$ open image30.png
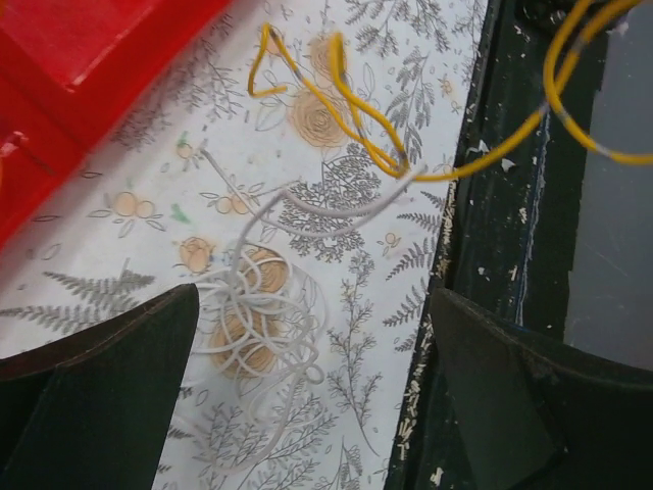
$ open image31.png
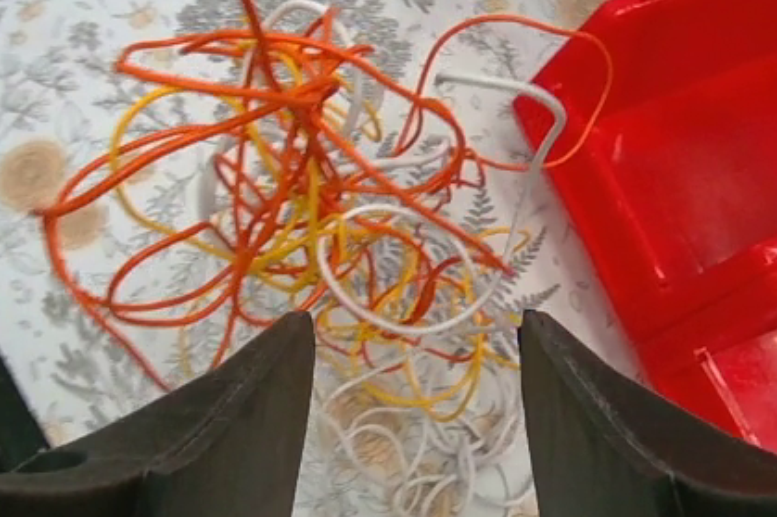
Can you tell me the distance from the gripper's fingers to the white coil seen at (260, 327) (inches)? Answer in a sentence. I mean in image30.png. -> Distance from the claw tips to the white coil seen at (260, 327) is estimated at 3.6 inches.
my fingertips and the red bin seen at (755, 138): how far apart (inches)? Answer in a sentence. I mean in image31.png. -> The gap between the jaw tips and the red bin seen at (755, 138) is about 10.0 inches.
